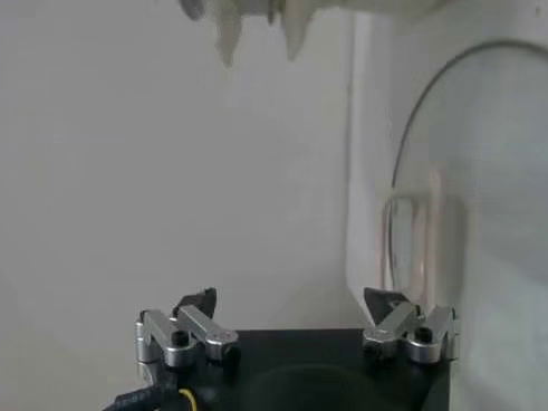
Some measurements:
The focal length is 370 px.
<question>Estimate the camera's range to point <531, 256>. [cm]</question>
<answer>About 21.5 centimeters from the camera.</answer>
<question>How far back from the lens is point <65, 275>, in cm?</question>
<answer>Somewhere near 66.0 centimeters.</answer>
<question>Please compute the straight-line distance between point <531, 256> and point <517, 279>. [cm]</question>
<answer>Around 2.0 centimeters, point to point.</answer>
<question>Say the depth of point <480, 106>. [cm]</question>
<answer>About 26.4 centimeters from the camera.</answer>
